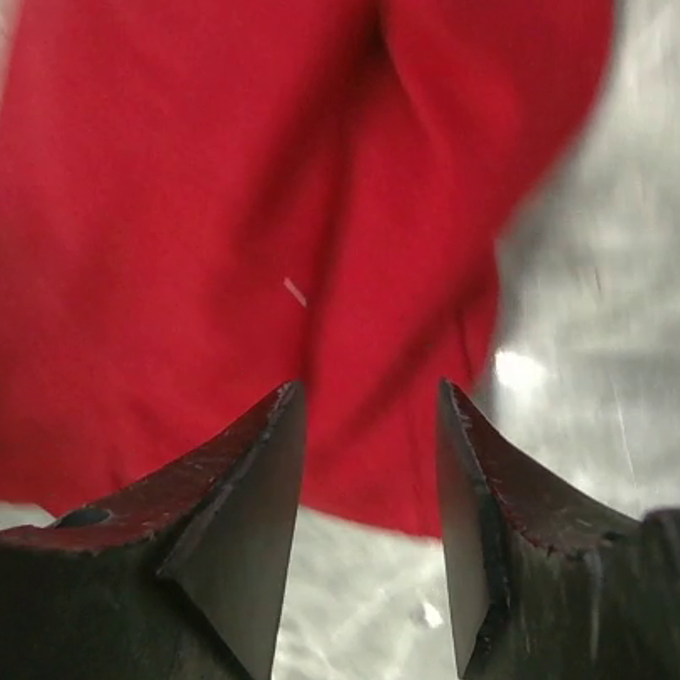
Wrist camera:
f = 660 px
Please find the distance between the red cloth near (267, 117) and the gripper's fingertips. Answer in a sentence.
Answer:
The Euclidean distance from the gripper fingertips to the red cloth near (267, 117) is 10 centimetres.
